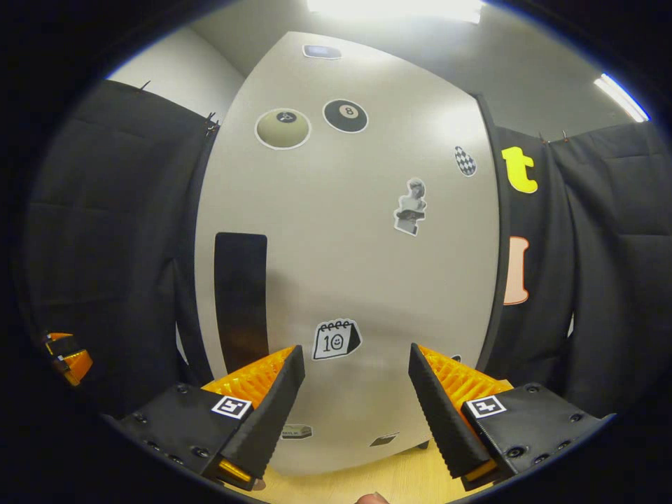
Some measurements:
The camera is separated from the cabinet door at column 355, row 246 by 6.7 inches.
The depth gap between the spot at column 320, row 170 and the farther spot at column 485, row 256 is 2.7 inches.
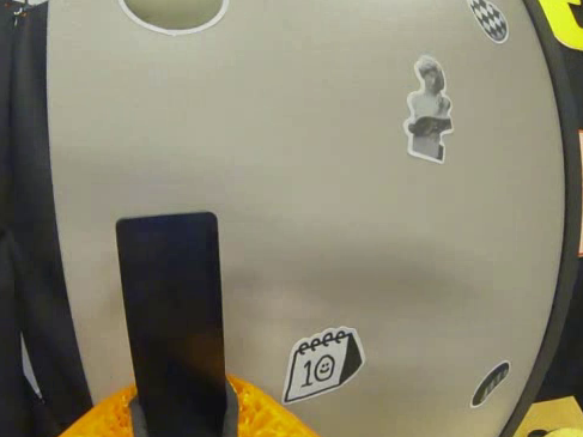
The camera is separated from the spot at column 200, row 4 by 5.3 inches.
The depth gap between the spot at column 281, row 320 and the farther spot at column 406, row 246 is 1.0 inches.
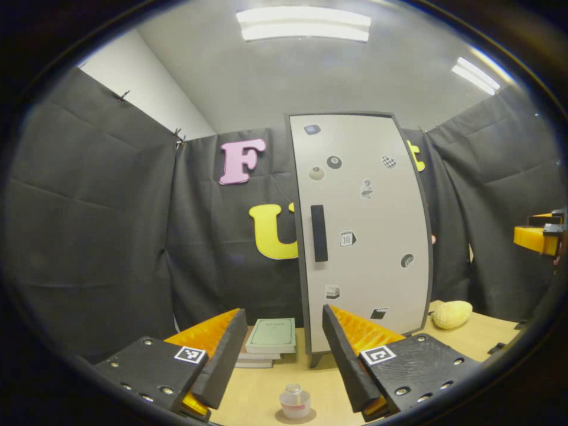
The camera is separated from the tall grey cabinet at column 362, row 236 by 18.8 inches.
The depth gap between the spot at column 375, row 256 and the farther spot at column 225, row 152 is 30.0 inches.
